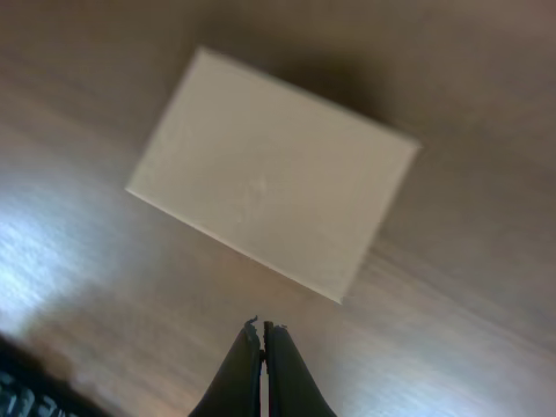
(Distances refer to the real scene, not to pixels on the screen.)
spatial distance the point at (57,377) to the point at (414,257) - 46 centimetres
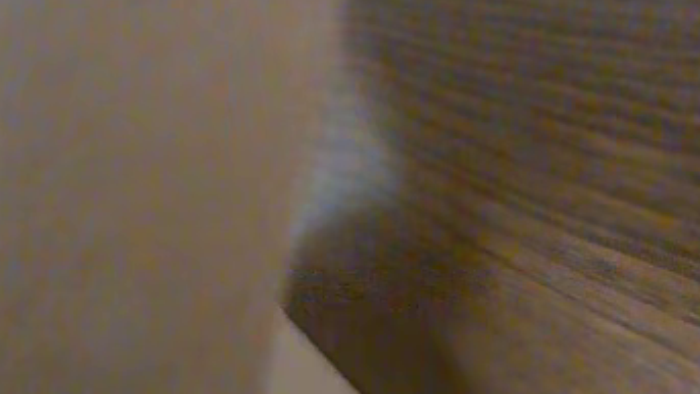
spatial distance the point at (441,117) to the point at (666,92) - 6 centimetres
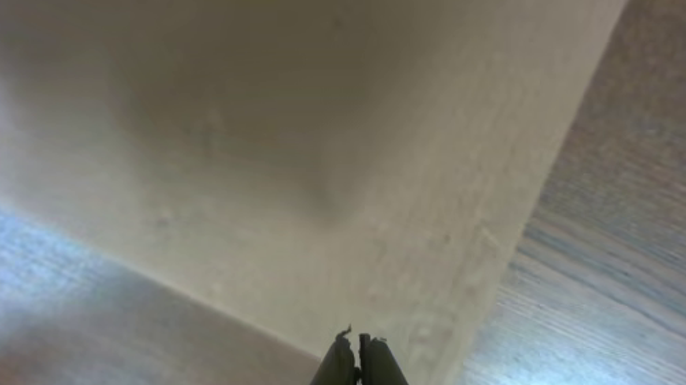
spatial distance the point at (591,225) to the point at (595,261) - 2 centimetres
